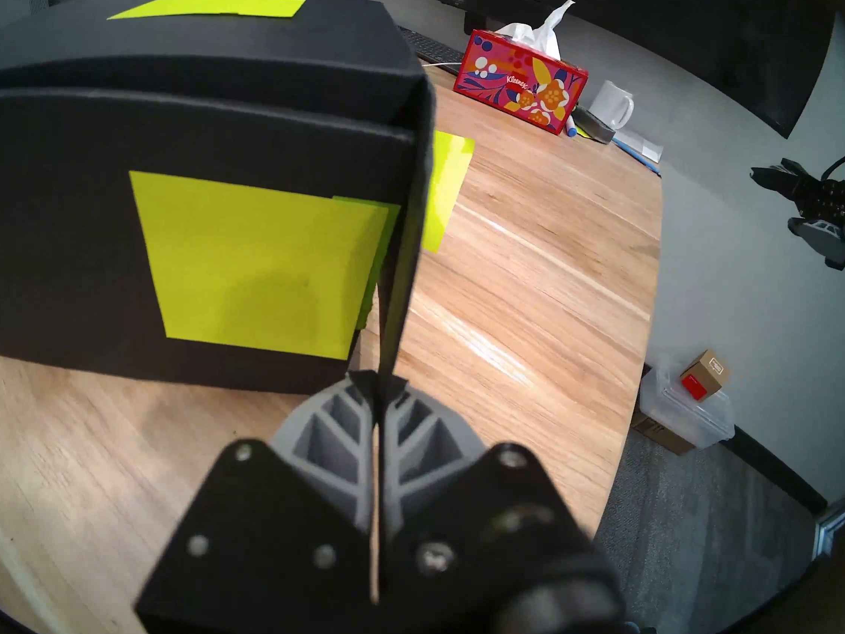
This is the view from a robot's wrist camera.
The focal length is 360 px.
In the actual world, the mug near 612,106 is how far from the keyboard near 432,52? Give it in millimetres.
461 mm.
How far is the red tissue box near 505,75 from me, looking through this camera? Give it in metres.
0.640 m.
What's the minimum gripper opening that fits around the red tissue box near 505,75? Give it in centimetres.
11.9 cm.
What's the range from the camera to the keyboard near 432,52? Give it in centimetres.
88.6 cm.
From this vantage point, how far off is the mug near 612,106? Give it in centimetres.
78.3 cm.
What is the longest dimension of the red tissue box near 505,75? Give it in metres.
0.225 m.
